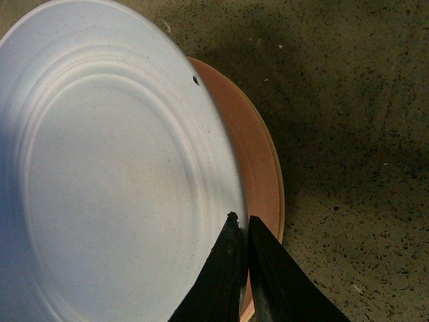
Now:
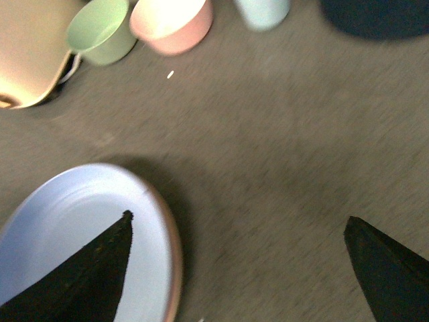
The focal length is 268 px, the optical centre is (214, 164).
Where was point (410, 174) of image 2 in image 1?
out of view
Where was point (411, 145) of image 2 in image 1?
out of view
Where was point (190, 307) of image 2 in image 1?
hidden
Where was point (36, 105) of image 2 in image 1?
out of view
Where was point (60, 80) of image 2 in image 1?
out of view
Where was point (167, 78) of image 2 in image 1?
out of view
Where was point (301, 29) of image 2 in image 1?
out of view
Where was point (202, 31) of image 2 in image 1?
out of view
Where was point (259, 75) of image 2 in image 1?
out of view
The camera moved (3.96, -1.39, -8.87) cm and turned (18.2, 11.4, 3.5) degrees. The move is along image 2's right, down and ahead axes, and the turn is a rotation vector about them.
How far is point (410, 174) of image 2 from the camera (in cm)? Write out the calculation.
In image 1: out of view, so can't triangulate
Estimated depth ≈ 20.7 cm
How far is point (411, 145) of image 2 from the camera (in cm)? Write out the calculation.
In image 1: out of view, so can't triangulate
Estimated depth ≈ 21.6 cm
